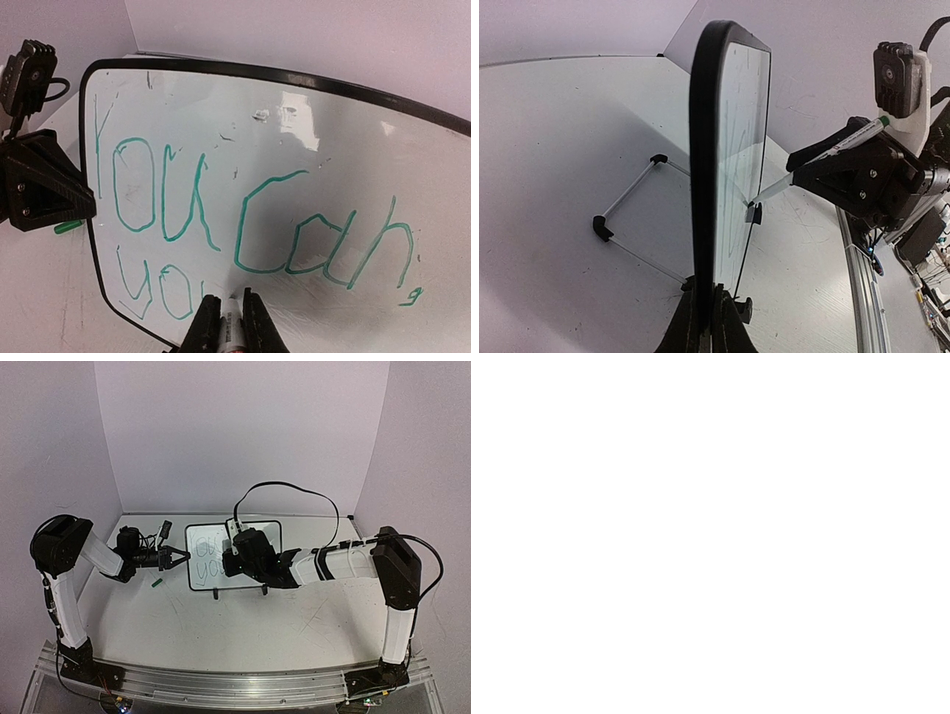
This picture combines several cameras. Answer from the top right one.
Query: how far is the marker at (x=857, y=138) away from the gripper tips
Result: That's about 16.0 centimeters.
